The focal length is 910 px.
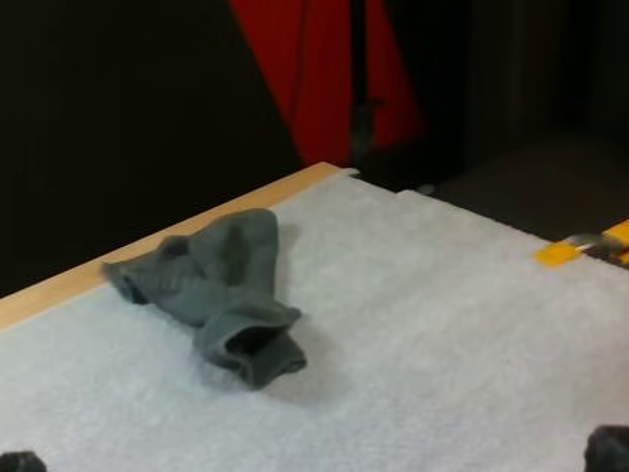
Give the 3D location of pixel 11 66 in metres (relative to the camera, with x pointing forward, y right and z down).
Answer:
(1.145, -0.380, -0.212)

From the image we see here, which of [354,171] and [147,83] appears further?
[147,83]

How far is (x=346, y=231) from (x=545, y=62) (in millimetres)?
804

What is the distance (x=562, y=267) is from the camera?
2.717ft

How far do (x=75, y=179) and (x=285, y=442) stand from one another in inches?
28.49

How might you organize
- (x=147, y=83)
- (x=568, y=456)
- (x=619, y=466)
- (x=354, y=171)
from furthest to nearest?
(x=147, y=83)
(x=354, y=171)
(x=568, y=456)
(x=619, y=466)

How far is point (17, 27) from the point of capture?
1.135 metres

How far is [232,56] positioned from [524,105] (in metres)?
0.516

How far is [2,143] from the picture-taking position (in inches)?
45.96

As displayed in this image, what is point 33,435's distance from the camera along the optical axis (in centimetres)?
67.5

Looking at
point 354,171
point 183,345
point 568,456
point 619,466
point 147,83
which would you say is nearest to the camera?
point 619,466

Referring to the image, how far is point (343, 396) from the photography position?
688 mm

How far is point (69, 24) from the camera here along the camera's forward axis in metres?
1.184

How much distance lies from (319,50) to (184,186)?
338mm

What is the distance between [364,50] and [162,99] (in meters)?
0.324

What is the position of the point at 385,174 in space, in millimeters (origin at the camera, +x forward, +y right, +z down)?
(1769, 136, -118)

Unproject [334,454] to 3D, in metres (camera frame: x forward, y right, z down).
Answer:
(0.632, 0.014, 0.153)

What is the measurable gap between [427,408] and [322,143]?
100.1 cm

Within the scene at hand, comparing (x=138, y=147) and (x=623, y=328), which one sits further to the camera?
(x=138, y=147)

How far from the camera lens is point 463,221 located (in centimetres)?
91.7

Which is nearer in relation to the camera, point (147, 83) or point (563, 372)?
point (563, 372)

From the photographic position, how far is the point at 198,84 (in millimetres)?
1371

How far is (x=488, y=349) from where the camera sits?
2.381 feet
